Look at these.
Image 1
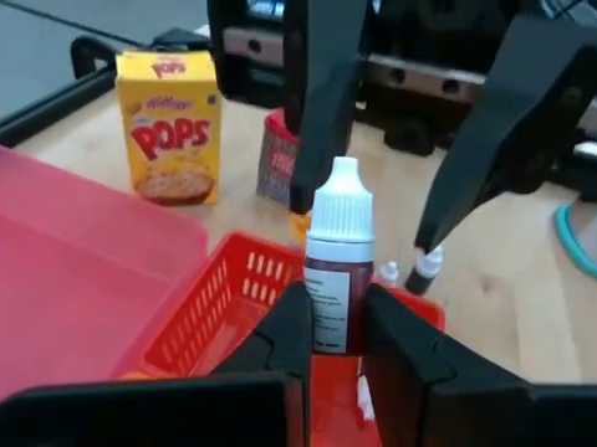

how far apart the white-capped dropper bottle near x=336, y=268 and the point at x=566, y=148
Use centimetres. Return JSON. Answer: {"answer_cm": 11.3}
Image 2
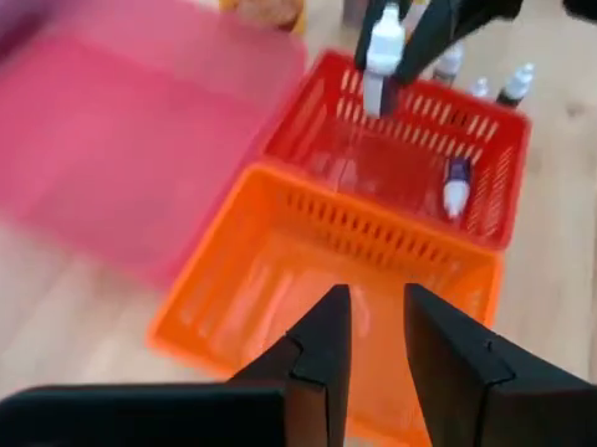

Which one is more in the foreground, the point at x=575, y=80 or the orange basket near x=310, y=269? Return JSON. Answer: {"answer": "orange basket near x=310, y=269"}
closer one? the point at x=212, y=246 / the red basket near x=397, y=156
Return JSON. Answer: {"answer": "point at x=212, y=246"}
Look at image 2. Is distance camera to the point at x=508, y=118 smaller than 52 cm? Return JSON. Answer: {"answer": true}
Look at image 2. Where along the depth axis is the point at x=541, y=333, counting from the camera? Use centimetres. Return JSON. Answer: {"answer_cm": 24.1}
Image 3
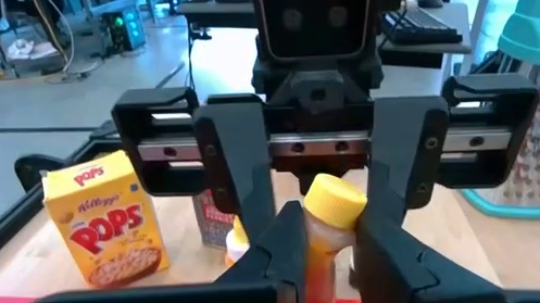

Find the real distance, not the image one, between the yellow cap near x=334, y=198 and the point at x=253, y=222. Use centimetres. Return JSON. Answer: {"answer_cm": 4.1}
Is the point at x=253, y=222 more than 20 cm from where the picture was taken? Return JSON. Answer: {"answer": false}
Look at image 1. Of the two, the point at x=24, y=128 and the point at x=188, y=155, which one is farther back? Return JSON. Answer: {"answer": "point at x=24, y=128"}
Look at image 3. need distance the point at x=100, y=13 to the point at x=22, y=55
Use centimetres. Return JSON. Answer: {"answer_cm": 99.1}
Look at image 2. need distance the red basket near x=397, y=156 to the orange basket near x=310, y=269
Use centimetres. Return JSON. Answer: {"answer_cm": 11.4}
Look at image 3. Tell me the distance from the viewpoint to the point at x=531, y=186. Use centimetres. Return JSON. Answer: {"answer_cm": 36.4}
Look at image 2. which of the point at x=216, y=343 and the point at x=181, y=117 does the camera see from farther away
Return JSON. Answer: {"answer": "point at x=181, y=117"}
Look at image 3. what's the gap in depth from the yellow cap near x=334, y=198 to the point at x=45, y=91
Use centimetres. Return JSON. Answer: {"answer_cm": 339.4}
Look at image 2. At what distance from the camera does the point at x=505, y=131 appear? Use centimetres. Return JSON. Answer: {"answer_cm": 26.3}
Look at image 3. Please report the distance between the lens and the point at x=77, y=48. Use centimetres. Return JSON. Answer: {"answer_cm": 434.4}
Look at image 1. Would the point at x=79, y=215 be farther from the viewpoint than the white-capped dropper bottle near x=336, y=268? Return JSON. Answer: {"answer": true}
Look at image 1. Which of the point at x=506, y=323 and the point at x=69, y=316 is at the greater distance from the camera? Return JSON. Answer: {"answer": "point at x=506, y=323"}
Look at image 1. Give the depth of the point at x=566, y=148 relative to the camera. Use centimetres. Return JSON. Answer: {"answer_cm": 14.9}
